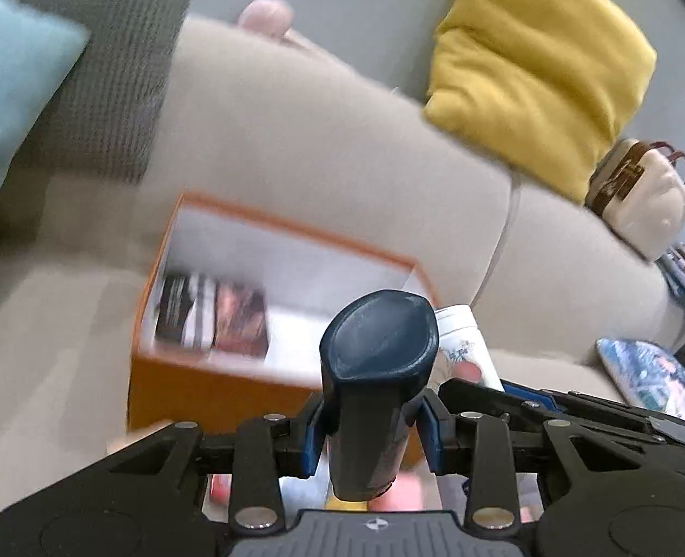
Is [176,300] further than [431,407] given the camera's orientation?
Yes

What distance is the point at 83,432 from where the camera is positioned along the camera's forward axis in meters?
0.273

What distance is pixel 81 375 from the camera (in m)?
0.310

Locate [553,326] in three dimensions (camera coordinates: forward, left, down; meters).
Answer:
(0.718, -0.416, 0.091)

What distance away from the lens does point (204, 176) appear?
442 millimetres

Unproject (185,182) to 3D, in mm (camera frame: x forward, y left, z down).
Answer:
(438, 184, -112)

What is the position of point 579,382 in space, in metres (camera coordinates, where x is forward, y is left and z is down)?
(0.708, -0.486, 0.211)

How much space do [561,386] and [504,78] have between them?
559mm

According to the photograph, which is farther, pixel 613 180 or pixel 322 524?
pixel 613 180

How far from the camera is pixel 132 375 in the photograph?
232 mm

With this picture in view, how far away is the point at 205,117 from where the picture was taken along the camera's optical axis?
0.420 m

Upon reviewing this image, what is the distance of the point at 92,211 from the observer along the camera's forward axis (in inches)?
16.21

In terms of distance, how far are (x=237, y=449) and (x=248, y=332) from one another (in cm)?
34.0

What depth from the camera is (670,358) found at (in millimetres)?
737

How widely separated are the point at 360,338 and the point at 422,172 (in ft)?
1.533

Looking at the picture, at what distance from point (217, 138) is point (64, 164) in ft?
0.596

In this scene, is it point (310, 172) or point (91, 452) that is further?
point (310, 172)

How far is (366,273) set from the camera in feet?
1.591

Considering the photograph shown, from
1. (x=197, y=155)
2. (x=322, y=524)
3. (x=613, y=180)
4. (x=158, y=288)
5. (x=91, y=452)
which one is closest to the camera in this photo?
(x=322, y=524)

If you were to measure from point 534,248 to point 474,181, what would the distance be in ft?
0.583

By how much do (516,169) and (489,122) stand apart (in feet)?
0.390

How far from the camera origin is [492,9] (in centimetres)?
48.1

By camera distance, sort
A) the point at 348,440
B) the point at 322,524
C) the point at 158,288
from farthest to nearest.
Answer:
1. the point at 158,288
2. the point at 348,440
3. the point at 322,524
